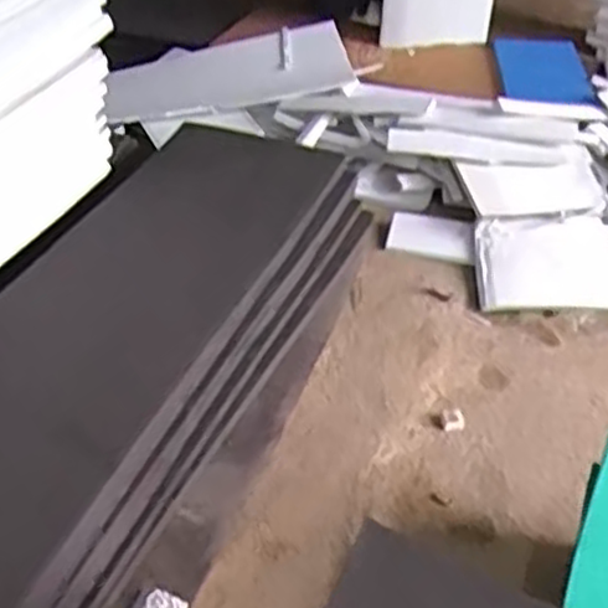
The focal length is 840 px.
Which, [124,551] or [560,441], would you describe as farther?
[560,441]

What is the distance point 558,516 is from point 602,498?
5.73 inches

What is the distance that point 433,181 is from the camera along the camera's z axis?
130.2cm

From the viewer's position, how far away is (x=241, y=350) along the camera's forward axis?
97.3cm

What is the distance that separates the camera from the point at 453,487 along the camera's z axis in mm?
940

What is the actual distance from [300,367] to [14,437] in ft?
1.219

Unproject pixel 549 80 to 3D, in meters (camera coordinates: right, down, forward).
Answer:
(0.401, -0.367, 1.377)

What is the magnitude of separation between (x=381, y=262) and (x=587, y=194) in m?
0.321

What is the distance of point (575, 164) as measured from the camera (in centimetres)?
125.8

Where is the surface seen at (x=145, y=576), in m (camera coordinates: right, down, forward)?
(-0.155, 0.266, 0.822)

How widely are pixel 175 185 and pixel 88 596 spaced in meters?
0.526

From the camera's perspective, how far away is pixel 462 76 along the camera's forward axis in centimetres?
151.2

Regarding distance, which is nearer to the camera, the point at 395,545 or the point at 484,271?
the point at 395,545

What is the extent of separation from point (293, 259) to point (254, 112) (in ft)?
1.281

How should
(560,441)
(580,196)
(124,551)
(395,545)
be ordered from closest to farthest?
(395,545), (124,551), (560,441), (580,196)

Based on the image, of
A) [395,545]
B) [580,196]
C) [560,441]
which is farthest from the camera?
[580,196]

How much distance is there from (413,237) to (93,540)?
664 millimetres

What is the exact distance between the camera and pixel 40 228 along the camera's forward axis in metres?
1.047

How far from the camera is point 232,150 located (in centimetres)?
118.3

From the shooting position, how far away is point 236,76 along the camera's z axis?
1414 millimetres

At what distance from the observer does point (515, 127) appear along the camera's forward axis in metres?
1.293

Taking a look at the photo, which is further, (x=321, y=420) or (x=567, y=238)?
(x=567, y=238)

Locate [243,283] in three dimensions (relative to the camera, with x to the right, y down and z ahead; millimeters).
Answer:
(-72, -25, 999)
